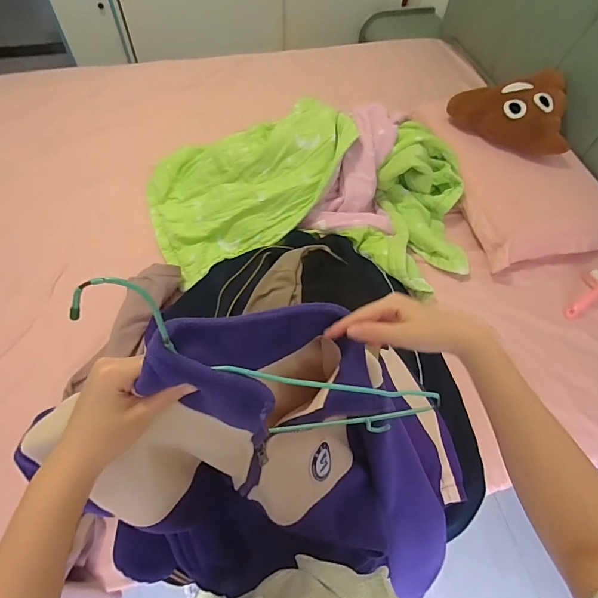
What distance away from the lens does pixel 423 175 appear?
43.92 inches

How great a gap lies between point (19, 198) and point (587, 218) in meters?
1.641

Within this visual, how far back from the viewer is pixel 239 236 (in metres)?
1.079

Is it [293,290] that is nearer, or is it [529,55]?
[293,290]

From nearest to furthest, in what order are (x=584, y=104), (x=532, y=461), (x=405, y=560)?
(x=532, y=461) → (x=405, y=560) → (x=584, y=104)

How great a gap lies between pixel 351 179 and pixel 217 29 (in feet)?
6.565

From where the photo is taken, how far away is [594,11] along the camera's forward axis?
121.1 cm

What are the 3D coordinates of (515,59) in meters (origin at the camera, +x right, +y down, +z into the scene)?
(0.836, -0.923, 1.505)

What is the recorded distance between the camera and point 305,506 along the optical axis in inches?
19.54

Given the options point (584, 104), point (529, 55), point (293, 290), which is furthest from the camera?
point (529, 55)

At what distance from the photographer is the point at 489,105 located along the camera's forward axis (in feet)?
3.838

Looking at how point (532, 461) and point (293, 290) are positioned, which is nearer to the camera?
point (532, 461)

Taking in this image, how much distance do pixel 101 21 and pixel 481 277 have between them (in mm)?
2374

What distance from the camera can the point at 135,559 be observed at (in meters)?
0.658

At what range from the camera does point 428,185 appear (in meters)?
1.132

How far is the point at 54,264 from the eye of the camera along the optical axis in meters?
1.043

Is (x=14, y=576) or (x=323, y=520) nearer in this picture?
(x=14, y=576)

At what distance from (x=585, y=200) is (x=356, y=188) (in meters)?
0.668

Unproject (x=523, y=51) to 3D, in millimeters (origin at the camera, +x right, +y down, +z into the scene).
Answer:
(845, -930, 1468)

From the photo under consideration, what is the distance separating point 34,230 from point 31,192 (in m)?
0.152

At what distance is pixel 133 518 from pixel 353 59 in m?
1.775

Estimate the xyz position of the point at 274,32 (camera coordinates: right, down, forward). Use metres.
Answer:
(-0.151, -1.626, 2.383)

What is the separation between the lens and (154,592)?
44.99 inches
